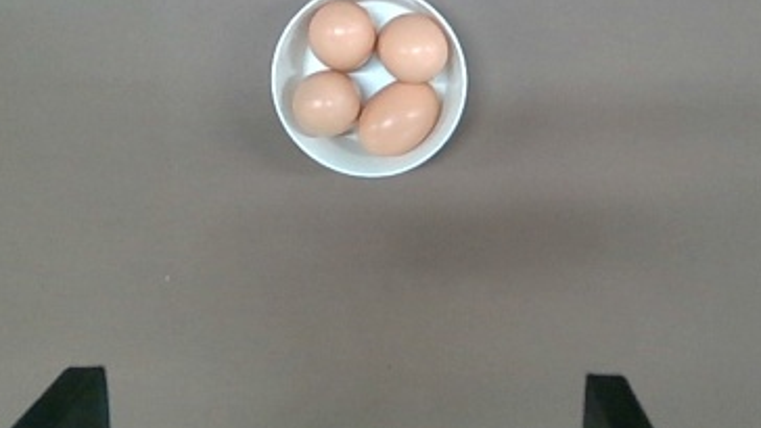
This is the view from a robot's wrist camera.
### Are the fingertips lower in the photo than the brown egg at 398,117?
Yes.

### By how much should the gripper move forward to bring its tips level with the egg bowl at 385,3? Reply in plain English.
Ignoring sideways offset, the egg bowl at 385,3 is ahead of the fingertips along the gripper's pointing direction by 35.4 cm.

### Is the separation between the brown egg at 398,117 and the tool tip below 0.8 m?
yes

